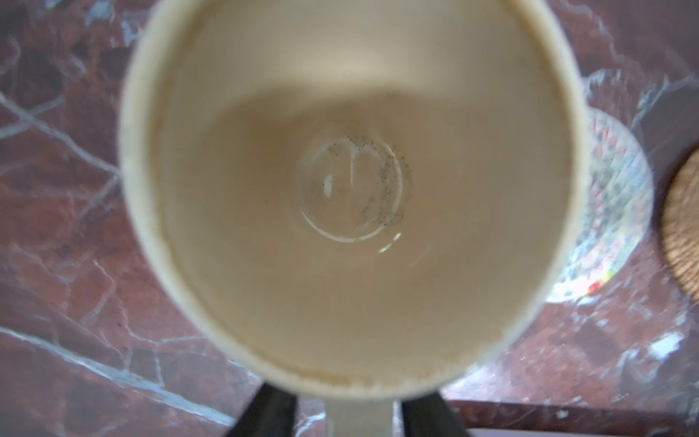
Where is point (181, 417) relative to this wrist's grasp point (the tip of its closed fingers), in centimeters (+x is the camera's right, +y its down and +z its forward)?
(-10.1, 6.2, 5.5)

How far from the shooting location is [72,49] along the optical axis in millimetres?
131

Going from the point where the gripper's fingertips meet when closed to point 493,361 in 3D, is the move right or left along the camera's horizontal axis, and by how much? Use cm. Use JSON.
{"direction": "right", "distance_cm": 9.2}

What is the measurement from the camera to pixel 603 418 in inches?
6.33

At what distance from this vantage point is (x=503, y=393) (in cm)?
15.6

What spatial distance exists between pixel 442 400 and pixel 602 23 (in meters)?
0.207

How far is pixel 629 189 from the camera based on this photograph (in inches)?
5.60

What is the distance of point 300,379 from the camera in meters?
0.047

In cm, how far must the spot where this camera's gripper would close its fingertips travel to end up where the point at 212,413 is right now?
11.6

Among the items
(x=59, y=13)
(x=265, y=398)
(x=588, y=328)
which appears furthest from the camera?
(x=588, y=328)

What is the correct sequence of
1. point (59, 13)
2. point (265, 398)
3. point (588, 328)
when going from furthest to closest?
point (588, 328) → point (59, 13) → point (265, 398)

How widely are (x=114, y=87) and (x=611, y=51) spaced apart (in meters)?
0.281

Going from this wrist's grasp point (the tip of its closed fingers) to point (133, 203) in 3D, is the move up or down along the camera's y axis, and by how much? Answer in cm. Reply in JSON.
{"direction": "up", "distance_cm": 5.3}

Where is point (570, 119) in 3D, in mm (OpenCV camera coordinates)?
(42, -17, 46)

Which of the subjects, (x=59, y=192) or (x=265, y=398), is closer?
(x=265, y=398)

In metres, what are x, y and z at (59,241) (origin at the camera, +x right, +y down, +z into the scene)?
(-0.163, 0.013, 0.138)

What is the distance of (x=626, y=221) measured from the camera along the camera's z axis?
144 mm

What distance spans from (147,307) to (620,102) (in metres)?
0.300

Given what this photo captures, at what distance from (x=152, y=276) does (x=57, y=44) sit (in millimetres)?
125

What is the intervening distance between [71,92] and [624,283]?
0.339 meters

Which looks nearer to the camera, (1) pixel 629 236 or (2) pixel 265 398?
(2) pixel 265 398

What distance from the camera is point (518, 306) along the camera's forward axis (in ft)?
0.160

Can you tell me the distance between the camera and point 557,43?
0.045 meters

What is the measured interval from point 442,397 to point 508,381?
13.0cm

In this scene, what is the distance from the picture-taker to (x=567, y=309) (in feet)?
0.505

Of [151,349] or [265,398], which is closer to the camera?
[265,398]

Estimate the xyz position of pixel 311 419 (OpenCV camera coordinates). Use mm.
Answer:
(-23, 117, 152)
